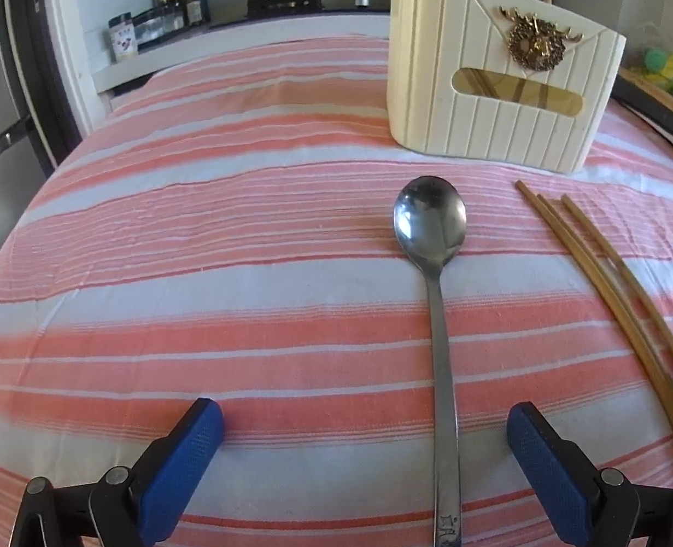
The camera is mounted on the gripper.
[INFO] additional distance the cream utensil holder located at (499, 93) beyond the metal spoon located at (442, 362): 59 mm
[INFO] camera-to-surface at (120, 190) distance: 213 mm
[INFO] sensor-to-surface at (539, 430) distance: 76 mm
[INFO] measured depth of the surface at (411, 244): 149 mm
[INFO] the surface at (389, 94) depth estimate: 252 mm
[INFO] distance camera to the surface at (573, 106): 167 mm
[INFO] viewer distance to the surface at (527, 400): 103 mm
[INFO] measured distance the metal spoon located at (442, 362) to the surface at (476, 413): 23 mm
